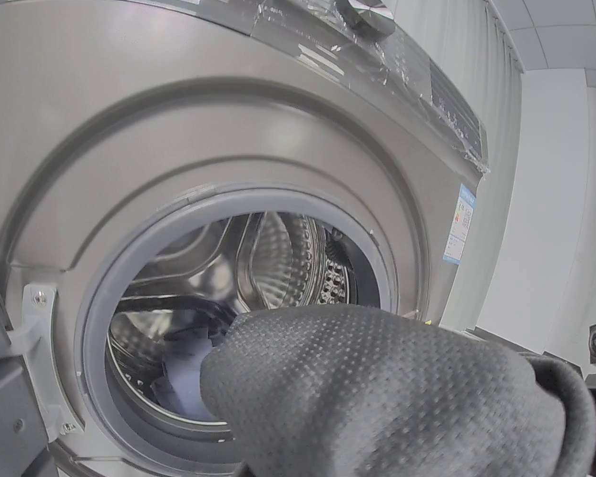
Distance between the spot at pixel x=403, y=154 and the grey front-loading washing machine at pixel x=175, y=105 please
Reply in plain English.
Answer:
approx 8 in
Distance between the spot at pixel x=364, y=122 and the spot at pixel x=446, y=128 please
Reply in plain English.
Answer:
approx 5 in
Distance between the spot at pixel x=508, y=290 and the spot at pixel x=192, y=107 please
Reply in plain English.
Answer:
approx 102 in
Distance between the spot at pixel x=530, y=207 and the spot at pixel x=454, y=166 please
Reply in plain English.
Answer:
approx 94 in
How far from the camera would you say the spot at pixel x=192, y=107 is? Reply in plain English.
Answer:
It's about 6 in away.
